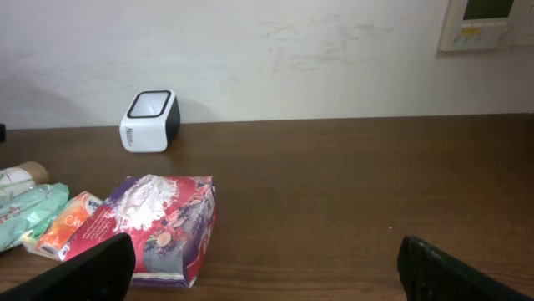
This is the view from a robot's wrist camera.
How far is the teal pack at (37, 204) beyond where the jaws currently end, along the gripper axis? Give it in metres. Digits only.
0.206
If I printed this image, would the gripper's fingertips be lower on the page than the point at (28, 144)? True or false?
true
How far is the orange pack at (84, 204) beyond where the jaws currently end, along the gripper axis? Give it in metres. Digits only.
0.185
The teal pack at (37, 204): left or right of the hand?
left
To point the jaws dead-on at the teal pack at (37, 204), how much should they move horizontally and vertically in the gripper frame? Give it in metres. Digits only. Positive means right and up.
-0.288, -0.133
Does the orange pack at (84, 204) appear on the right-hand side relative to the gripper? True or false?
false
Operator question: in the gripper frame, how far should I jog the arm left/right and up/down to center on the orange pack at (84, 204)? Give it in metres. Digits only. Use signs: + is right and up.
-0.211, -0.117
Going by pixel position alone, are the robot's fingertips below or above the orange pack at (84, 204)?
below
